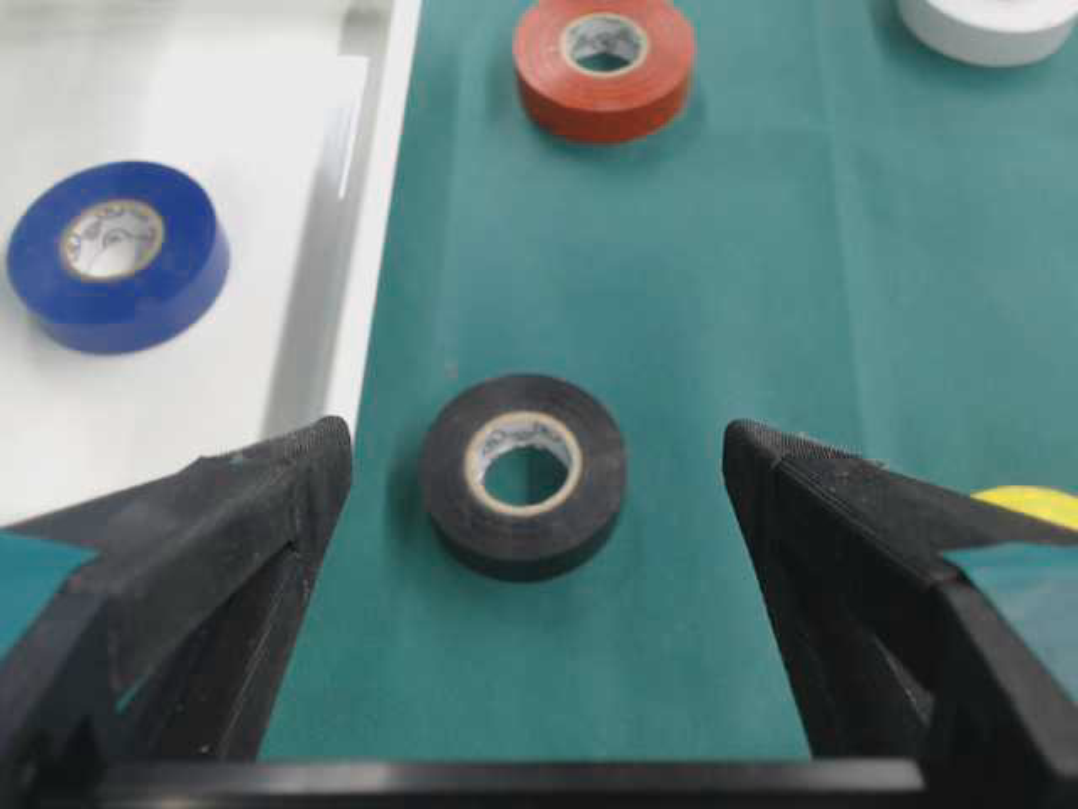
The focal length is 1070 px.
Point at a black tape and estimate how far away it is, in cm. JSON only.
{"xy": [514, 546], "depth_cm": 32.4}
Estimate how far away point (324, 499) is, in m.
0.152
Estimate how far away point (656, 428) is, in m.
0.364
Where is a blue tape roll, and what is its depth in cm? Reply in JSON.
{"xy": [118, 253], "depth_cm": 40.4}
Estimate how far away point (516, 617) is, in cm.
33.1
